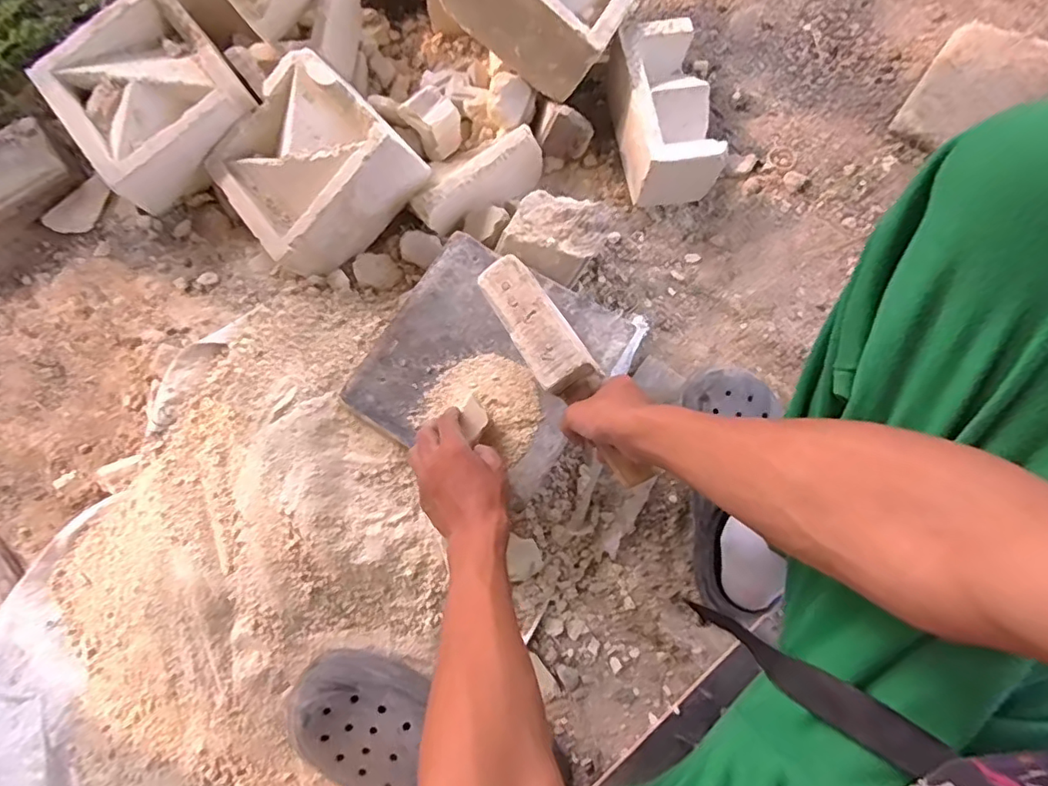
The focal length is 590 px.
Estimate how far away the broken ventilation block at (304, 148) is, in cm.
73.5
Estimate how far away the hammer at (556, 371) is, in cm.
55.8
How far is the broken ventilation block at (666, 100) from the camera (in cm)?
76.0
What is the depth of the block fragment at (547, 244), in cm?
70.1
